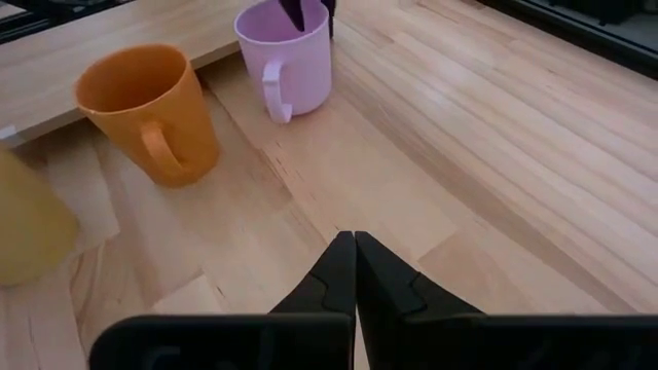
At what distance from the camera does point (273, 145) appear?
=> About 33.4 centimetres
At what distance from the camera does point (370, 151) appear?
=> About 32.0 centimetres
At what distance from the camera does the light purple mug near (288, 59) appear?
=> About 29.1 centimetres
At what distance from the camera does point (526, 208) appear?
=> About 27.3 centimetres
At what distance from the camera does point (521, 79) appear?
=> About 36.8 centimetres
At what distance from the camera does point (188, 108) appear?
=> About 25.9 centimetres
